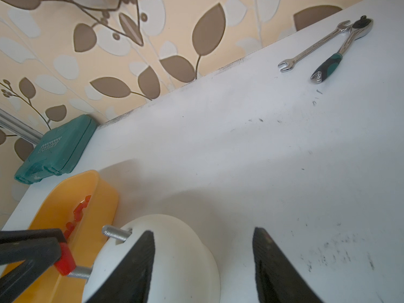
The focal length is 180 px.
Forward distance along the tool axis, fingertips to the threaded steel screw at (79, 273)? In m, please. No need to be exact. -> 0.03
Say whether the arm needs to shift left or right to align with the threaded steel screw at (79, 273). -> left
